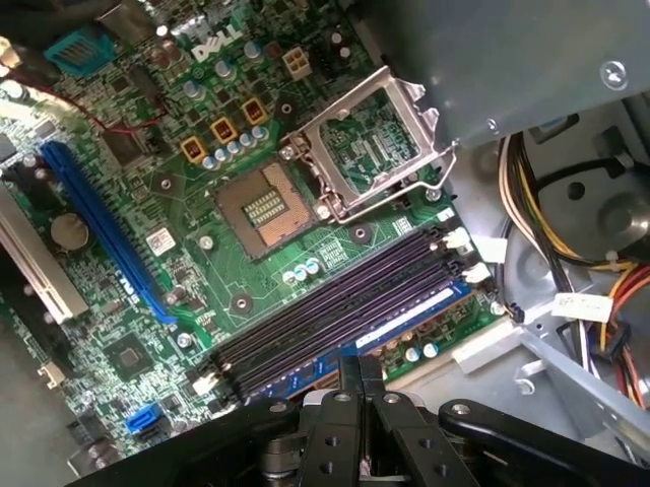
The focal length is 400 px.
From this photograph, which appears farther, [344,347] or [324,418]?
[344,347]

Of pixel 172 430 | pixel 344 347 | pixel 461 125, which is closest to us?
pixel 461 125

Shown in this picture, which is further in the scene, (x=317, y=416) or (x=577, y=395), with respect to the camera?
(x=577, y=395)

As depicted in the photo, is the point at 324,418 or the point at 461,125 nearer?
the point at 324,418

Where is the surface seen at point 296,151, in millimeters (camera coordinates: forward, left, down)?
(208, 15, -50)

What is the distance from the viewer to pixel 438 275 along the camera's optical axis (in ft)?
0.69

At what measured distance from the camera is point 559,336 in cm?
22.4

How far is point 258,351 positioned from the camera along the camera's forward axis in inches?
8.55

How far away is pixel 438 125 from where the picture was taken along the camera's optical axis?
0.596ft

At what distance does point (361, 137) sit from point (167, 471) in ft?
0.56

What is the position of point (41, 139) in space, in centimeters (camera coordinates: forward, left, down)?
(20.9, 15.0, -5.7)

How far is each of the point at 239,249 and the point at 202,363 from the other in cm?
6.3

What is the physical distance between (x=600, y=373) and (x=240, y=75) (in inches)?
10.04

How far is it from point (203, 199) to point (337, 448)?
15.9cm

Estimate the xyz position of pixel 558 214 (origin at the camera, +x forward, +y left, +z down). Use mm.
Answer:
(221, -129, -18)

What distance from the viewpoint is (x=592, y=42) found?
0.08 m

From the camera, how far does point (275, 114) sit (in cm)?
20.6

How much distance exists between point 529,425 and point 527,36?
0.313ft

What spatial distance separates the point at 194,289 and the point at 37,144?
112mm

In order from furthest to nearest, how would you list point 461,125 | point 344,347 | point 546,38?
point 344,347 → point 461,125 → point 546,38

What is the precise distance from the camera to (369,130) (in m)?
0.21

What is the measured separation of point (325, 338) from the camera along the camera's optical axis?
216mm

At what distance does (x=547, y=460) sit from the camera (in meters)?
0.08
